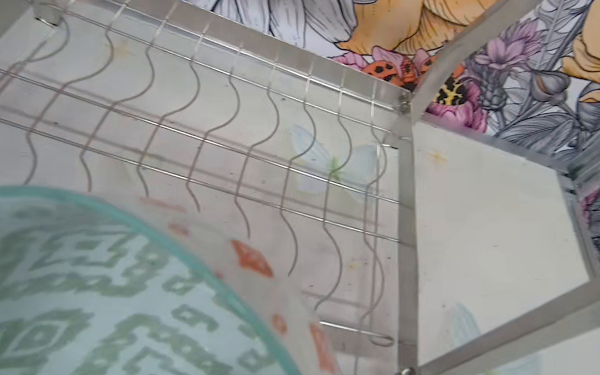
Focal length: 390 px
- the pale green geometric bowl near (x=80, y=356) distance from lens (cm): 12.8
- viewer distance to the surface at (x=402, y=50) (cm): 47.8
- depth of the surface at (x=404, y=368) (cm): 26.5
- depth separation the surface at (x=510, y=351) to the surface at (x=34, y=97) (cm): 17.8
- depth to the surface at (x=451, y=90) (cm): 51.2
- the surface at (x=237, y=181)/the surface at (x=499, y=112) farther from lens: surface at (x=499, y=112)
